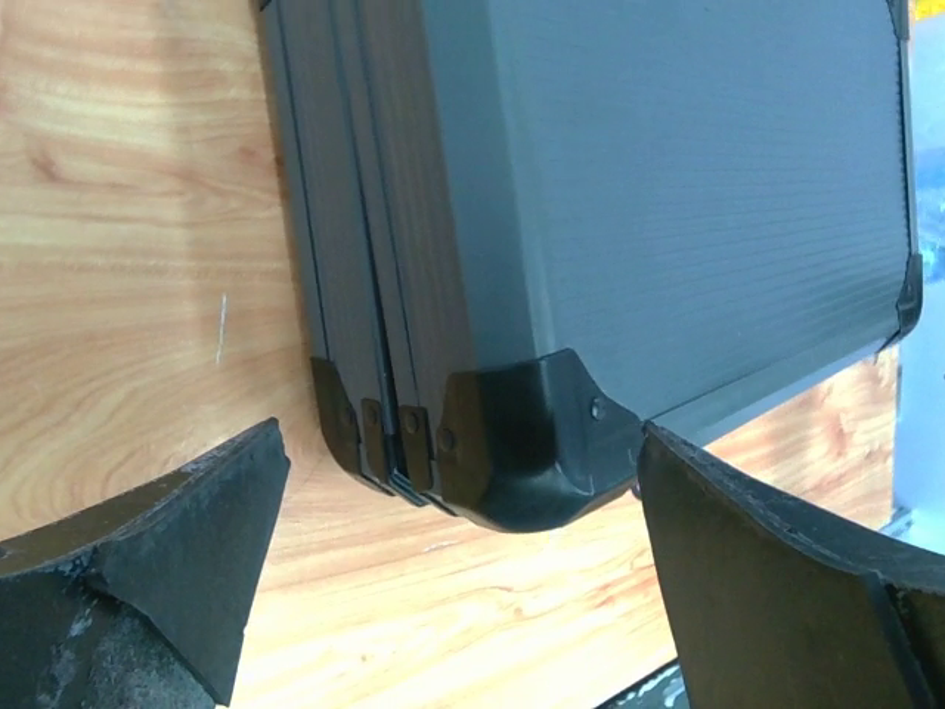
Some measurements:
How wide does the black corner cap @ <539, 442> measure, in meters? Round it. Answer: Side to side, the width of the black corner cap @ <539, 442> is about 0.06 m.
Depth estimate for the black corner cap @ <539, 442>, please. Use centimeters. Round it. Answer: The z-distance from the camera to the black corner cap @ <539, 442> is 16 cm.
